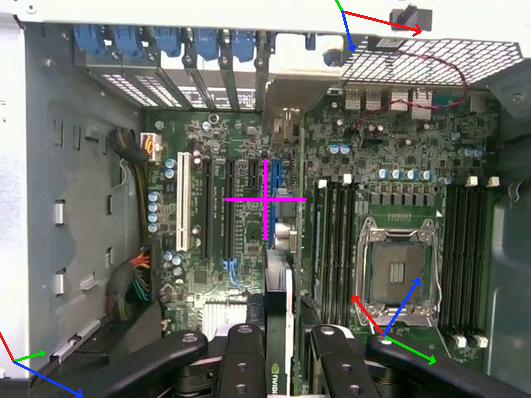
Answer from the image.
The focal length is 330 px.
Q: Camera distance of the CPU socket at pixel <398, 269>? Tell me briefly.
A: 12 inches or so.
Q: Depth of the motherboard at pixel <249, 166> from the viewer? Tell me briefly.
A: It's roughly 12 inches from the lens.
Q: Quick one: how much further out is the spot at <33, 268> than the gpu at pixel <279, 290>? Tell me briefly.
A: 1 inch behind.
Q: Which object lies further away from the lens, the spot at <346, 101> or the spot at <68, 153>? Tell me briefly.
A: The spot at <346, 101> lies farther out.
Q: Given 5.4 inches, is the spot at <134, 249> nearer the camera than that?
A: No.
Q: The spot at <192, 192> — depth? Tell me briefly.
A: I'd say 12 inches.
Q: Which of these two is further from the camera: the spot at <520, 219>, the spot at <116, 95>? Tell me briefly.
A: The farther one is the spot at <520, 219>.
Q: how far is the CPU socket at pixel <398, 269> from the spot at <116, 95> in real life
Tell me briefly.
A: It's about 11 inches.
